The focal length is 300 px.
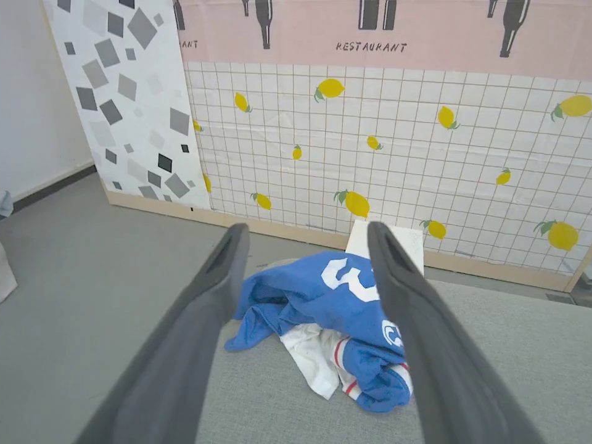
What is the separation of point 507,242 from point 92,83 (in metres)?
1.455

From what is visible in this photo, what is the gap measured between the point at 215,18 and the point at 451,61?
2.015 ft

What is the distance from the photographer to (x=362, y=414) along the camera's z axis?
0.311 m

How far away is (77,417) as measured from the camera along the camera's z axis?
0.658m

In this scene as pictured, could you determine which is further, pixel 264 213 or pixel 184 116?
pixel 264 213

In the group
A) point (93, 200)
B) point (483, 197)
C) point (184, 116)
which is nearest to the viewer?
point (483, 197)

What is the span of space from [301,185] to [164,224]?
64.4 cm

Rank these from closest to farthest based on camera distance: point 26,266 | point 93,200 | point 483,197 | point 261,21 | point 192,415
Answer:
point 192,415
point 261,21
point 483,197
point 26,266
point 93,200

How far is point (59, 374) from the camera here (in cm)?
74.0

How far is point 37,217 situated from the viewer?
1337 mm

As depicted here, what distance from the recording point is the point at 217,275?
0.084 m

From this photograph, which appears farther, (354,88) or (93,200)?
(93,200)

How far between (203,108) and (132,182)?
526 mm

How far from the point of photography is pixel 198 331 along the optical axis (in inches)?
2.77

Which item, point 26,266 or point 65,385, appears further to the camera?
point 26,266

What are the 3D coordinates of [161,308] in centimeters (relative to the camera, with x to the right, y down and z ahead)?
(-40.3, 25.7, 90.4)

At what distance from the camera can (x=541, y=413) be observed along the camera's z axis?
0.298 meters

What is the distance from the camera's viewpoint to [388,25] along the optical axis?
675mm

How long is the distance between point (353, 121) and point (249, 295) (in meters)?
0.612

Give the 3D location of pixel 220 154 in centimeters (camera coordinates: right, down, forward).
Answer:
(-25.7, -23.4, 101.8)

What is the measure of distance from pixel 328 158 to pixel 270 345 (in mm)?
638

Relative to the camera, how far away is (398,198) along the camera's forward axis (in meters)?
0.906

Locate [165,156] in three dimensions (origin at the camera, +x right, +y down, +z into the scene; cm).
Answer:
(-48.2, -24.4, 110.0)
